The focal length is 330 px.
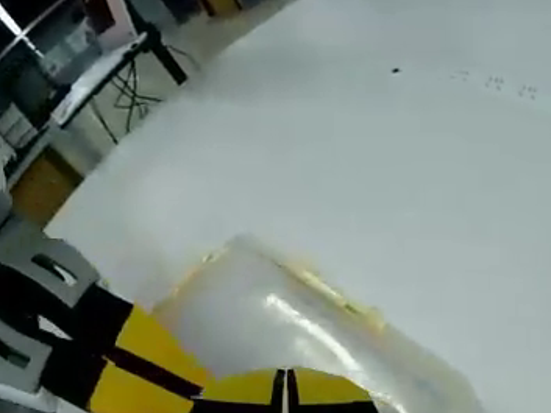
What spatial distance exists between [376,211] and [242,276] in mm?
125

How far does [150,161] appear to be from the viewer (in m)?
0.51

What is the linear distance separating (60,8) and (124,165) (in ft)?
20.09

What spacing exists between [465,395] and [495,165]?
0.592 feet

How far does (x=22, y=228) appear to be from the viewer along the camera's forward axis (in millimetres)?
127

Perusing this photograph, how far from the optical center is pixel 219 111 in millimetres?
507

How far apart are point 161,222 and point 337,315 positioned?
25.4cm

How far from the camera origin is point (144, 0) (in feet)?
15.02

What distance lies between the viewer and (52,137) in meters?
1.75

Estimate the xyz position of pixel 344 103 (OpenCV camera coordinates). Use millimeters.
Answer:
(80, -122, 371)

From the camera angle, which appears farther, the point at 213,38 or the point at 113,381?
the point at 213,38

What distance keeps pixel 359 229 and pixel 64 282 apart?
20.7 cm

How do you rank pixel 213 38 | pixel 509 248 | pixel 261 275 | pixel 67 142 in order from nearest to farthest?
pixel 509 248 → pixel 261 275 → pixel 67 142 → pixel 213 38

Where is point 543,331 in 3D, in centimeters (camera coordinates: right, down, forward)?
(16.4, 7.3, 14.1)

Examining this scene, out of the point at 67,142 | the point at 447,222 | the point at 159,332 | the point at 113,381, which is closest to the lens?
the point at 113,381

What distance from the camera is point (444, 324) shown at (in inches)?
7.02

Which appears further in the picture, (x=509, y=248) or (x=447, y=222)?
(x=447, y=222)

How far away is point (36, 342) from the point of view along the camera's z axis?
0.333ft

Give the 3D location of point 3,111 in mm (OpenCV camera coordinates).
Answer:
(-4577, -1688, 4014)

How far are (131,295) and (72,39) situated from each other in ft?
20.31

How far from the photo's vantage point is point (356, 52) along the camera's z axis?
444 mm

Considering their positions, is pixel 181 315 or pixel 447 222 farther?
pixel 181 315

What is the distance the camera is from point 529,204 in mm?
194
